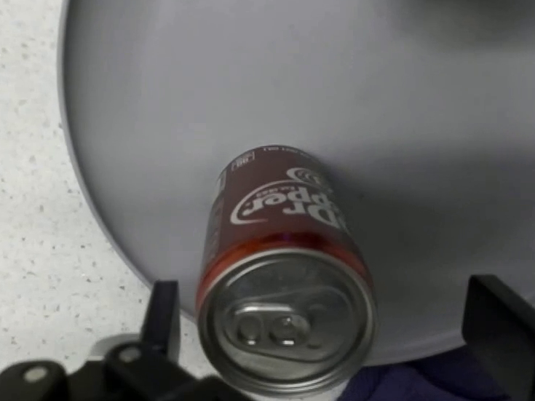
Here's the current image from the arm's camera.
<question>Any idea how wide the can near x=284, y=297 is? Measure in cm.</question>
<answer>4.9 cm wide.</answer>
